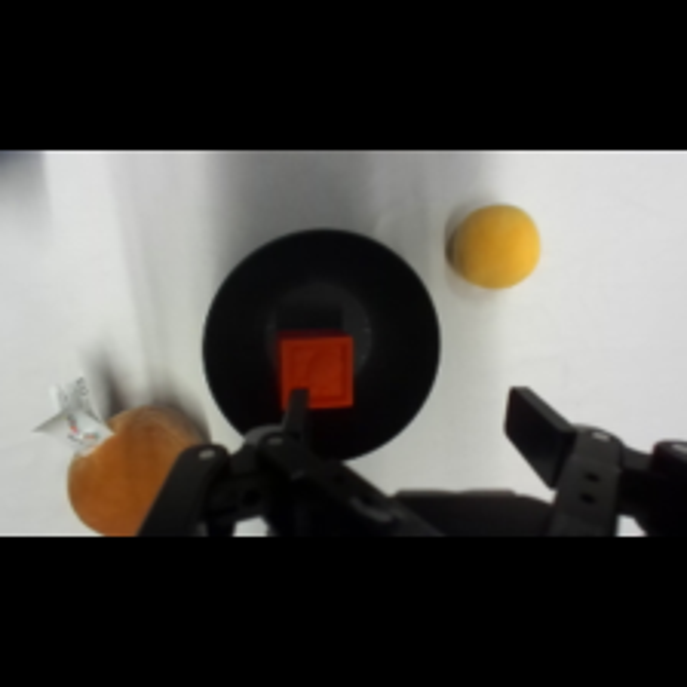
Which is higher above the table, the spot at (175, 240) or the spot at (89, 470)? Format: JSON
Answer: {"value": "spot at (89, 470)"}
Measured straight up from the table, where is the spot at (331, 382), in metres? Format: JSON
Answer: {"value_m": 0.054}
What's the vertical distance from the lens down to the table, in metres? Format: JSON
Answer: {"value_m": 0.318}
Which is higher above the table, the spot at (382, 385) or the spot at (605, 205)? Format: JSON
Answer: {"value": "spot at (382, 385)"}
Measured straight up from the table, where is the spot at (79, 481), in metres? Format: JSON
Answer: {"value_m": 0.049}
